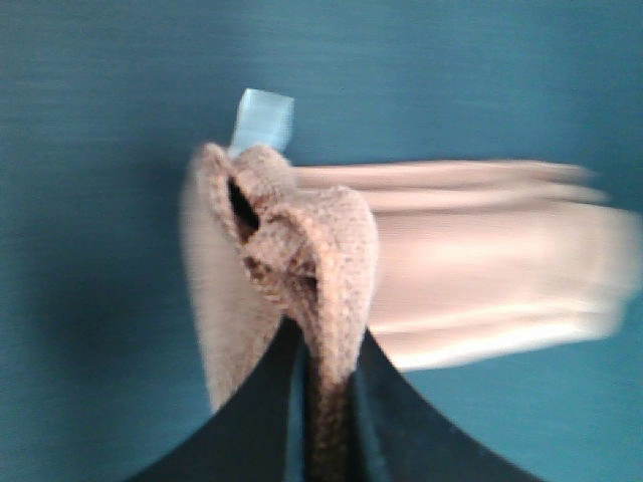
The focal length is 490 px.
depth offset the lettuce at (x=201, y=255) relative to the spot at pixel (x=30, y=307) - not in frame
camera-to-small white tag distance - 24.6 centimetres
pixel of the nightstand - not visible
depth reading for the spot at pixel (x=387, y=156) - 27.2 centimetres
